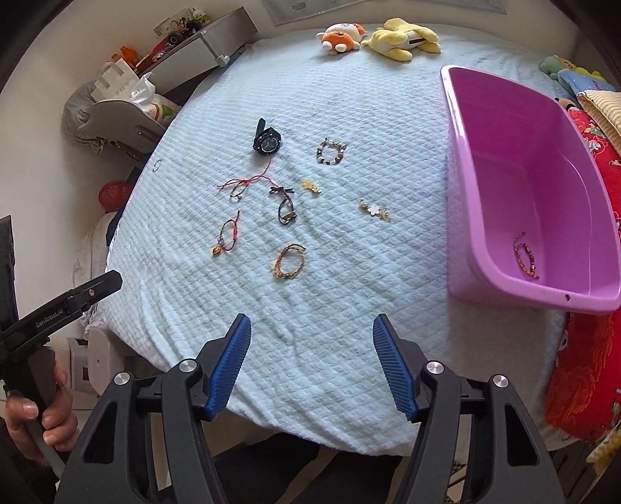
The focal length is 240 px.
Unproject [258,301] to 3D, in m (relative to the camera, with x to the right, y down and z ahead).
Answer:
(-0.093, 0.064, 0.401)

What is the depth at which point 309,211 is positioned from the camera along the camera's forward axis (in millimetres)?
418

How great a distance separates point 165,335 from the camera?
43.7 cm

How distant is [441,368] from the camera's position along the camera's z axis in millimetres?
72

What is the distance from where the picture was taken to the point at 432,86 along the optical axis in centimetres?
43.8

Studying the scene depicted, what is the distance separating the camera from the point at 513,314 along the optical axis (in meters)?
0.269

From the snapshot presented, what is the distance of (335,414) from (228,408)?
0.194 m

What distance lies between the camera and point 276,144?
494 mm

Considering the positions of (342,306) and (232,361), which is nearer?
(232,361)

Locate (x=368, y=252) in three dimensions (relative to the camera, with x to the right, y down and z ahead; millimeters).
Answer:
(89, -19, 367)

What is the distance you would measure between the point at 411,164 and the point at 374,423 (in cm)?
44.5

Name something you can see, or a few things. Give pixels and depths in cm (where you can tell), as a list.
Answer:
- single dark beaded bracelet [528, 256]
- purple plastic bin [503, 162]: 33.4 cm

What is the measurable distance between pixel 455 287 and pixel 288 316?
0.847 ft

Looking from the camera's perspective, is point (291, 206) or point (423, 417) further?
point (291, 206)

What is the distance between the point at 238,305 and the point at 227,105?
0.681 metres

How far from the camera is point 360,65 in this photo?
0.529 metres

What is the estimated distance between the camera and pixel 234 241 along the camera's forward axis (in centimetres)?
44.1

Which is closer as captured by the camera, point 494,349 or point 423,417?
point 423,417
